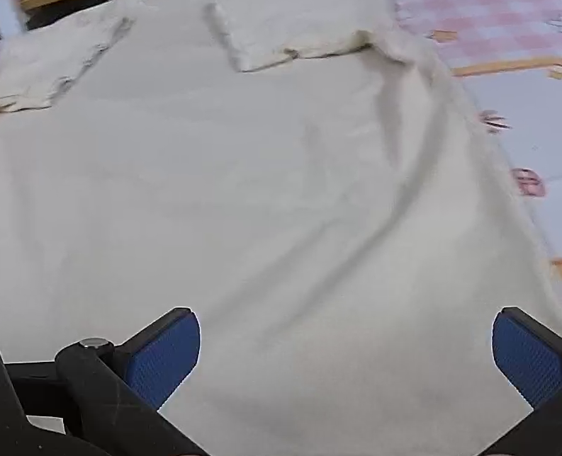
> I want to know how far the spot at pixel (482, 139) is from the camera.
a) 0.145 meters
b) 0.295 meters
c) 0.072 meters
b
> Is the distance from the camera to the spot at pixel (62, 67) smaller than the distance from the camera to the spot at pixel (526, 178)?
a) No
b) Yes
a
> camera-to-spot at pixel (375, 239) minus camera-to-spot at pixel (58, 392)?
a) 0.175 meters
b) 0.277 meters
a
> Tell me whether the spot at pixel (259, 191) is closer to the camera than the spot at pixel (358, 289).
a) Yes
b) No
b
